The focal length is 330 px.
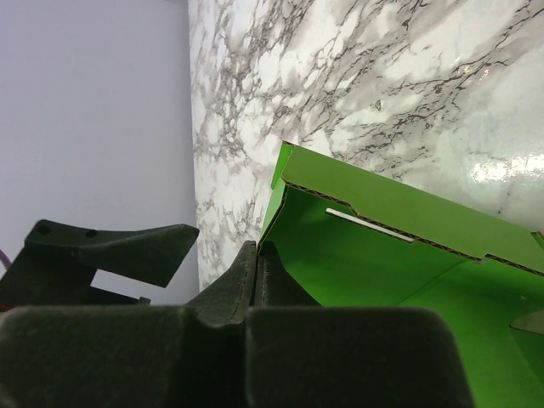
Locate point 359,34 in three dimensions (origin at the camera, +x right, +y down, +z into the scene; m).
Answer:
(0.053, -0.106, 0.205)

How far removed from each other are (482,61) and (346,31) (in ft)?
0.350

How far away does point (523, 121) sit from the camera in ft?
0.400

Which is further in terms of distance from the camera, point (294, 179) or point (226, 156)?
point (226, 156)

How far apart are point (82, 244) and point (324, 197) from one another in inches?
7.38

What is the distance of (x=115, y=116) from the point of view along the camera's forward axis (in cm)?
72.2

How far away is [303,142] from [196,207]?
0.514 m

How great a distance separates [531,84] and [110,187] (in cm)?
74.4

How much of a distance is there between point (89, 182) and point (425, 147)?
709 mm

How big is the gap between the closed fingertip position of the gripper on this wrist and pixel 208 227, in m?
0.504

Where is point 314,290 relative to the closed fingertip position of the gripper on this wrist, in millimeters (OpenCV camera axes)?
(26, 22, 16)

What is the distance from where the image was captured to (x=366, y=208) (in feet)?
0.356

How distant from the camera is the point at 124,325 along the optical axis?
0.033 meters

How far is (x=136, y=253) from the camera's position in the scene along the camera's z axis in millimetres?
225

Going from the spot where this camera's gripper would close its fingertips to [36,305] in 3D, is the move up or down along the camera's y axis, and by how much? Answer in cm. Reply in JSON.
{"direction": "down", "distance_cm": 4.4}

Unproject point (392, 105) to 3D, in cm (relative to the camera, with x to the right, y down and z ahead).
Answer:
(6.5, -5.5, 18.3)

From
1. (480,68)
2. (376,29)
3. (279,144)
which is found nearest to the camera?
(480,68)

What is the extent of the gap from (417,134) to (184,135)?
2.250ft

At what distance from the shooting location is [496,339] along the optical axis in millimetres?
130

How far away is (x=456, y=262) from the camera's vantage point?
12.6cm

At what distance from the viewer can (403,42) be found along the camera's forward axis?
17.4 centimetres

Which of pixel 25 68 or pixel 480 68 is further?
pixel 25 68

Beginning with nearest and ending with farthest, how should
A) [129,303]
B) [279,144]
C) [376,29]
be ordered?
[376,29] < [129,303] < [279,144]

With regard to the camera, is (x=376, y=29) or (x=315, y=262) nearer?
(x=315, y=262)

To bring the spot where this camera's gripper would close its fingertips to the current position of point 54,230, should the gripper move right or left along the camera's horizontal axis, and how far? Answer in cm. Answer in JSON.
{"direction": "left", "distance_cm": 14.9}

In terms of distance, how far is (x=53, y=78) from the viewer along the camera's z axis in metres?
0.677

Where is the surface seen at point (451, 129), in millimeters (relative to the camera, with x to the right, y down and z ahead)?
(80, -34, 149)
